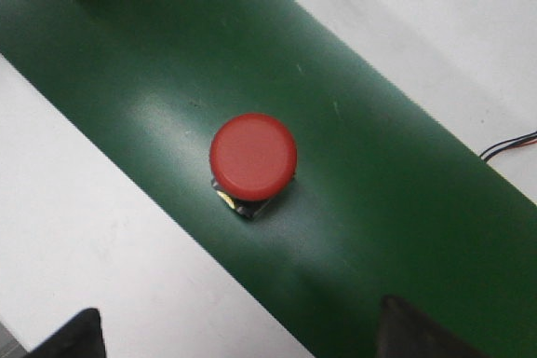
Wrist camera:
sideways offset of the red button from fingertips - Right: 0.3 centimetres.
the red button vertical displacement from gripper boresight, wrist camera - Up: 3.0 centimetres.
